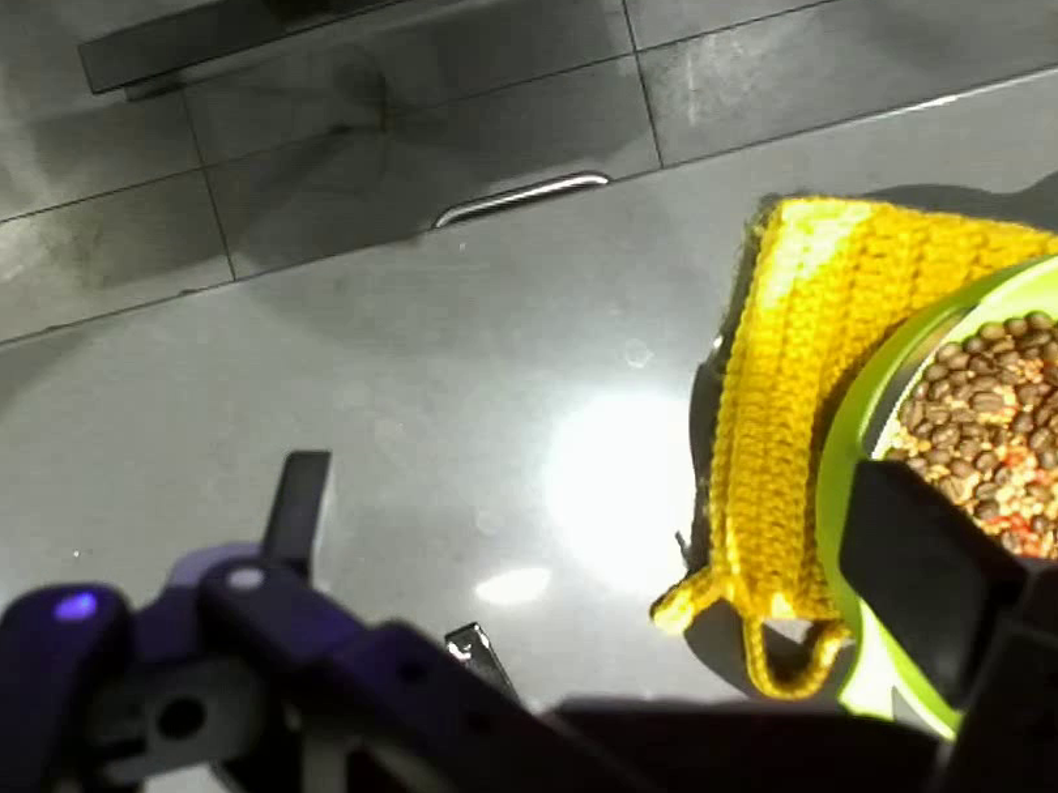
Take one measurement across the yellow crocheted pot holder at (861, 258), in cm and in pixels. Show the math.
True size ≈ 20.2 cm
Edges: (679, 634), (933, 214)
Size in pixels = √((933 − 679)² + (634 − 214)²) = 491 px
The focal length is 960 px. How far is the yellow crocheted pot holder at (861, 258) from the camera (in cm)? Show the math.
Depth = focal length × true size / size in pixels = 960 × 20.2 / 491 = 39.5 cm
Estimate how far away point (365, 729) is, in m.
0.086
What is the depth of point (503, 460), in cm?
41.1
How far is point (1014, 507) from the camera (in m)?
0.392
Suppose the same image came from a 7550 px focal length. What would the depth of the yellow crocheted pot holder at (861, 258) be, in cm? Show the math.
Depth = focal length × true size / size in pixels = 7550 × 20.2 / 491 = 310.6 cm
